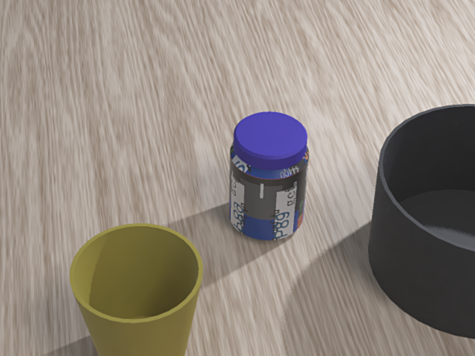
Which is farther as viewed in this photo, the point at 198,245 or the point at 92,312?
the point at 198,245

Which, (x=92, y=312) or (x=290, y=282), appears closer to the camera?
(x=92, y=312)

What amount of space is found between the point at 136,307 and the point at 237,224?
11.8 cm

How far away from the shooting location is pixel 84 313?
2.074ft

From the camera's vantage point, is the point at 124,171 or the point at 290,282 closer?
the point at 290,282

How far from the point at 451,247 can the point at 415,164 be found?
5.95 inches

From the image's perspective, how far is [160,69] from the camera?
3.165 ft

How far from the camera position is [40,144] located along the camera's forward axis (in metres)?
0.875

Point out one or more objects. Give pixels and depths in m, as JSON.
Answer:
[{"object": "jar", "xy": [268, 175], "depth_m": 0.737}]

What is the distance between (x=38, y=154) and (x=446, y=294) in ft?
1.277

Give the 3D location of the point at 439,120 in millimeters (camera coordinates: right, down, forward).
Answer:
(166, -47, 780)

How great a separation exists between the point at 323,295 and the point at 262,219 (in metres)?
0.078

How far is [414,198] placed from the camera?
0.826m

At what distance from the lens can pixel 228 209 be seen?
81.7 cm

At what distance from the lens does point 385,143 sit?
739 millimetres

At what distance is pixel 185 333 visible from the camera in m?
0.661

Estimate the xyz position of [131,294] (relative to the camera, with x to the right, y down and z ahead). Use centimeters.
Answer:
(-7.9, 8.7, 71.1)

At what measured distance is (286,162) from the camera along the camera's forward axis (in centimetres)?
73.2
